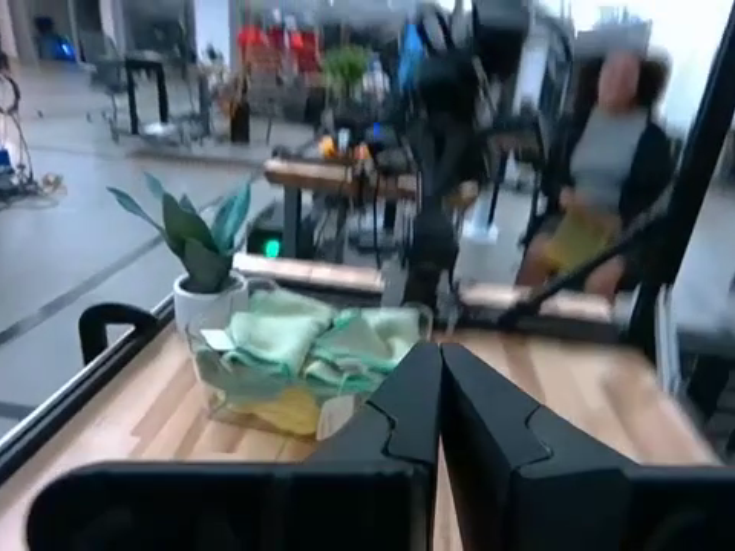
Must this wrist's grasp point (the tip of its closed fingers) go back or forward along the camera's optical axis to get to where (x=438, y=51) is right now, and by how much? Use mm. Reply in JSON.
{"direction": "forward", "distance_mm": 375}

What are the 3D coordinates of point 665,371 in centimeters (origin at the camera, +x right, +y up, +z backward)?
(44.2, -14.2, -70.1)

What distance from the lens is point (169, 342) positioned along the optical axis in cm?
71.1

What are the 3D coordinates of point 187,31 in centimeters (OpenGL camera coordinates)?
(-177.2, 241.7, -503.3)

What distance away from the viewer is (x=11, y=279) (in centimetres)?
271.5

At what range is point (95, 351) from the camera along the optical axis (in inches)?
27.55

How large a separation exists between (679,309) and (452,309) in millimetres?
359

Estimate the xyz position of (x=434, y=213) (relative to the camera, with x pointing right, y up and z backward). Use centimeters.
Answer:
(10.0, 9.2, -73.7)

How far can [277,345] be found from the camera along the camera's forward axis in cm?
54.0

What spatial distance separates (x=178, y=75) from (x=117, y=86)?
2.184 feet

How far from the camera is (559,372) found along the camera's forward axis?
0.70m

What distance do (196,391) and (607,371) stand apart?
57.5 cm

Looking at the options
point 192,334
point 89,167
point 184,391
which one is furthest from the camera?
point 89,167

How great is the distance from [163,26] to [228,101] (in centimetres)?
103.5

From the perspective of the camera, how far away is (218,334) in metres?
0.54

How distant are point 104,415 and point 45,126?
552.3 centimetres

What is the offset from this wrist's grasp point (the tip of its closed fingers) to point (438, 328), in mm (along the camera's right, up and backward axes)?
(99, -66, -697)

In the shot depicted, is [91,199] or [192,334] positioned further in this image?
[91,199]

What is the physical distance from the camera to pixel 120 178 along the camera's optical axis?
14.453 ft

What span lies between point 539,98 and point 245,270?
625 mm

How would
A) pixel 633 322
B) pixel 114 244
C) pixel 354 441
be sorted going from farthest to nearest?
1. pixel 114 244
2. pixel 633 322
3. pixel 354 441

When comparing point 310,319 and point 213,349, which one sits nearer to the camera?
point 213,349

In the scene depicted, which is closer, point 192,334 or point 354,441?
point 354,441

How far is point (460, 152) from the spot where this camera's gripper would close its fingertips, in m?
0.44

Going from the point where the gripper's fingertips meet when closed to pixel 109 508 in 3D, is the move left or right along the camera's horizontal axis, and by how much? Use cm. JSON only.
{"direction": "left", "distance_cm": 3.5}

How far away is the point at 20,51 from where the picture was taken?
5.11m

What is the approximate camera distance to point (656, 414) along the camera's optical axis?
0.62m
